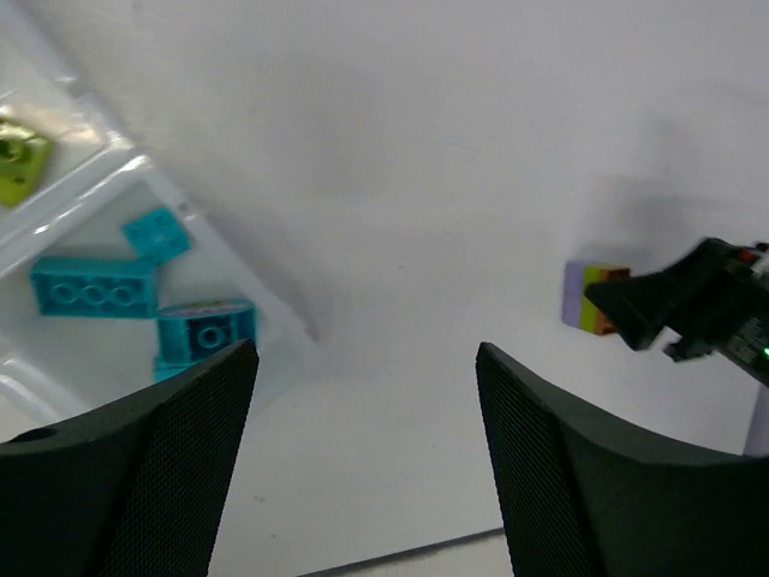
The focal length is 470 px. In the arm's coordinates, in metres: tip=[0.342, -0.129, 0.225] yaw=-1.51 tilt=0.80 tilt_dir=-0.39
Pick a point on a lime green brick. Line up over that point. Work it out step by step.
Lime green brick: pixel (25, 149)
Spot straight below the gripper: (253, 266)
Gap right in the image ≈ -0.128 m
Gap up in the image ≈ 0.074 m
Image right, in the arm's axes = (cos(yaw), sin(yaw)) = (cos(-1.51), sin(-1.51)) = (0.061, -0.998)
Image up, in the arm's axes = (-sin(yaw), cos(yaw)) = (0.998, 0.061)
Move = gap right * image right + gap up * image up = -0.128 * (0.061, -0.998) + 0.074 * (0.998, 0.061) = (0.066, 0.132) m
Goal = tip + move = (0.342, -0.129) + (0.066, 0.132) = (0.408, 0.003) m
Distance to move = sqrt(0.066^2 + 0.132^2) = 0.148 m
Lined up before moving (within 0.02 m)? 0.148 >= 0.02, so no
